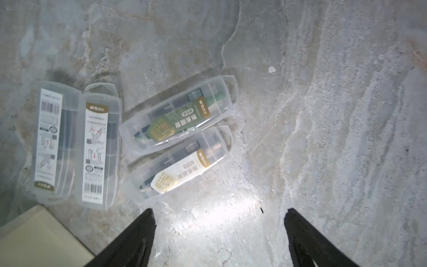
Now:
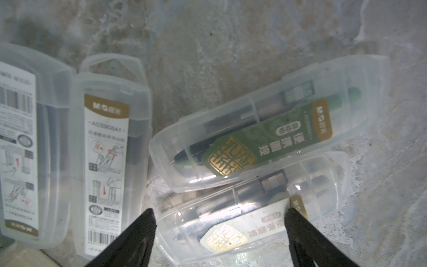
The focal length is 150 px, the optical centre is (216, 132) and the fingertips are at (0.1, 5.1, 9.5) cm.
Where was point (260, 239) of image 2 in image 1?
[185, 180]
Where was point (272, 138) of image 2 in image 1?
[180, 118]
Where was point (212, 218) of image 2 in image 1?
[156, 169]
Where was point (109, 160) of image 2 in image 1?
[97, 136]
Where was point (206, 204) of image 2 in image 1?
[153, 162]
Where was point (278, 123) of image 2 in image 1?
[182, 110]
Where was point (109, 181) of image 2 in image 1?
[97, 149]
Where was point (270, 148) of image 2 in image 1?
[180, 123]
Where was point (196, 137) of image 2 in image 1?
[145, 123]
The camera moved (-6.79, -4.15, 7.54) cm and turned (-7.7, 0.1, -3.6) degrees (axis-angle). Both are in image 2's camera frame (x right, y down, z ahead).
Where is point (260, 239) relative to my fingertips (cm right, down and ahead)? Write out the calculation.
Same point in image 1: (185, 180)
Lens distortion: small
Corrected for the turn = (185, 180) rotated by (7.7, -0.1, 3.6) degrees = (183, 157)
Parallax in y = 157 - 239 = -82 px
Pixels from centre = 157 - 132 = 25 px
Depth = (focal length * move down - pixels from centre * move ahead) / parallax = (150 * (-4.15) - 25 * 7.54) / (-82) = (-622.5 - 188.5) / (-82) = -811 / (-82) = 9.9 cm
Right of the camera ~ 2.9 cm
Down from the camera ~ 6.6 cm
Offset = (right, down, depth) - fingertips = (2.9, 6.6, 9.9) - (0.1, 5.1, 9.5) = (2.8, 1.5, 0.4) cm
Would closing now pinch that exact spot? maybe
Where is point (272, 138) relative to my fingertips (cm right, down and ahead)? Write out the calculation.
Same point in image 1: (180, 118)
Lens distortion: small
Corrected for the turn = (180, 118) rotated by (7.7, -0.1, 3.6) degrees = (181, 95)
Parallax in x = 181 - 272 = -91 px
Pixels from centre = 181 - 216 = -35 px
Depth = (focal length * move right - pixels from centre * move ahead) / parallax = (150 * (-6.79) - (-35) * 7.54) / (-91) = (-1018.5 - (-263.9)) / (-91) = -754.6 / (-91) = 8.3 cm
Right of the camera = (x - centre x) * depth / focal length = (272 - 216) * 8.3 / 150 = 3.1 cm
Down from the camera = (y - centre y) * depth / focal length = (138 - 132) * 8.3 / 150 = 0.3 cm
Offset = (right, down, depth) - fingertips = (3.1, 0.3, 8.3) - (0.1, 5.1, 9.5) = (3.0, -4.8, -1.2) cm
Would closing now pinch that exact spot? no
